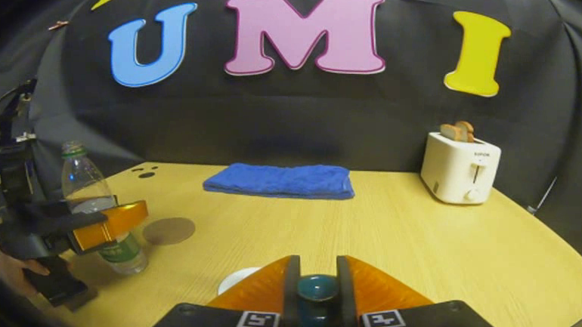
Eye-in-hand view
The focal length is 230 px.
Any idea how far the point at (364, 149) is from the brown coaster at (168, 231) (millimetres)? A rough figure will do.
510mm
Any idea how far the teacup lid at (318, 297) is from the wooden table at (434, 248) (millimetres)? A rough figure will do.
283mm
Any idea how far the point at (291, 233) is from the folded blue towel at (278, 181) (millimetres)? A rough figure will do.
199mm
